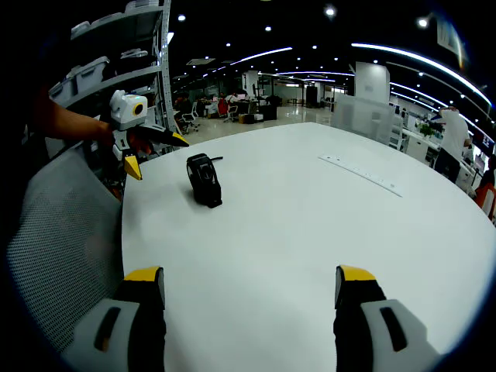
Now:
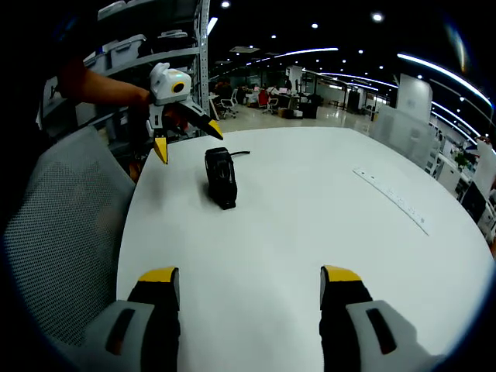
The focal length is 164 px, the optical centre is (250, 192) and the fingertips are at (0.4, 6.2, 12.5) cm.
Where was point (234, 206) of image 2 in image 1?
[221, 203]
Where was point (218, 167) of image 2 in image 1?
[201, 171]
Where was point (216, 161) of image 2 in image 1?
[199, 165]
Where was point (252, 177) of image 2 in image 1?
[230, 178]
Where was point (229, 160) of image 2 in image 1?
[210, 163]
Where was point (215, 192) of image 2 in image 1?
[201, 195]
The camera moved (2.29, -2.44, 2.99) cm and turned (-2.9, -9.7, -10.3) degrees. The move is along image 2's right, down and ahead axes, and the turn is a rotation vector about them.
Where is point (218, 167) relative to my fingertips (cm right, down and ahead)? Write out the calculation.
Match in image 1: (201, 171)
Lens distortion: too large to triangulate
Depth by eye ≈ 27.0 cm
Right of the camera ≈ -5.5 cm
Down from the camera ≈ -4.1 cm
Offset = (right, down, depth) - fingertips = (-5.5, -4.1, 27.0) - (0.4, 6.2, 12.5) = (-5.9, -10.3, 14.5) cm
Between the fingers? no
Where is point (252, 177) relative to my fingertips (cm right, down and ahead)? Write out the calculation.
Match in image 1: (230, 178)
Lens distortion: small
Without the rotation = (230, 178) rotated by (2.9, 9.7, 10.3) degrees = (261, 169)
Shift in x = 261 - 252 = 9 px, too small to triangulate
Depth by eye ≈ 37.2 cm
Right of the camera ≈ 0.3 cm
Down from the camera ≈ -3.4 cm
Offset = (right, down, depth) - fingertips = (0.3, -3.4, 37.2) - (0.4, 6.2, 12.5) = (-0.1, -9.6, 24.7) cm
Between the fingers? no
